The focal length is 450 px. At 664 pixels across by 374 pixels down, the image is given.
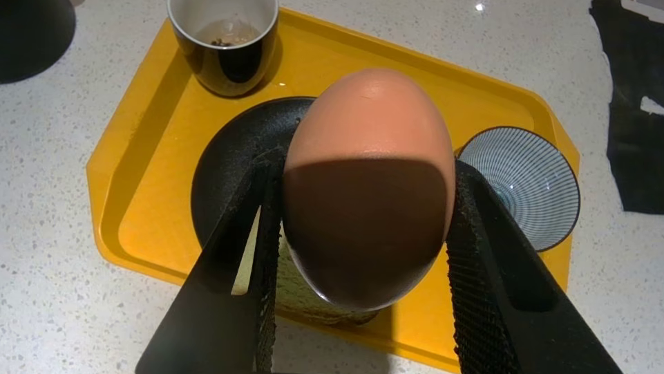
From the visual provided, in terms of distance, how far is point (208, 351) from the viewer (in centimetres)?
6.9

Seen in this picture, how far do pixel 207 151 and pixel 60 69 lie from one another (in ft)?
0.555

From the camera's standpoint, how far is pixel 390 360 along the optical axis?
36.1 cm

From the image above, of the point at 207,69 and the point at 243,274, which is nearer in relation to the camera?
the point at 243,274

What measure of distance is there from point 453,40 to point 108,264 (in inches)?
15.51

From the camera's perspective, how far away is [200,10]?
0.385 metres

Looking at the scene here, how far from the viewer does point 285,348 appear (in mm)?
355

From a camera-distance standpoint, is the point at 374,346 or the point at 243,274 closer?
the point at 243,274

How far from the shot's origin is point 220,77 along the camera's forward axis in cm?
38.7

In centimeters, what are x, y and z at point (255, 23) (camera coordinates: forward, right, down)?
(39.7, -6.8, -14.6)

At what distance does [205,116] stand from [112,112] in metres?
0.085

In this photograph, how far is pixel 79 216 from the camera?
0.374 m

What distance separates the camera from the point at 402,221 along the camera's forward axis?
0.105 m

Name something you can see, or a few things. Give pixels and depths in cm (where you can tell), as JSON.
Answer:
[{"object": "light-brown egg", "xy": [370, 148]}, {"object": "yellow tray", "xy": [153, 148], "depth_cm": 40.2}]

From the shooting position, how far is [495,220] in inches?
3.90

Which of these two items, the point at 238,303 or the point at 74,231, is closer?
the point at 238,303

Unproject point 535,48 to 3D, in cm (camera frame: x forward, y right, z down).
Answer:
(48.0, 21.6, -14.8)

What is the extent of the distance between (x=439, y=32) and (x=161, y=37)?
0.914 feet
